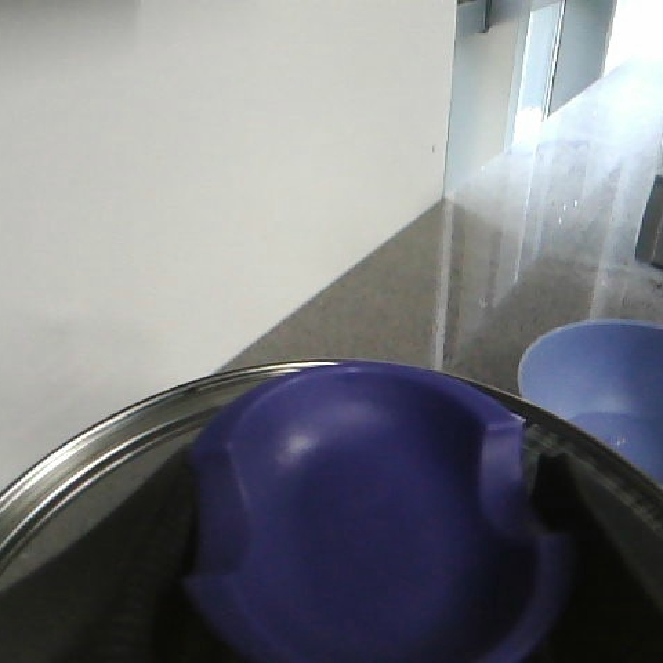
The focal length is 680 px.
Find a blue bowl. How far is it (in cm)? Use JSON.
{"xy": [372, 532], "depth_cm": 11.1}
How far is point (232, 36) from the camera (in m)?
0.424
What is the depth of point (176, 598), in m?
0.095
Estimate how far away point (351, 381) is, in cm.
12.5
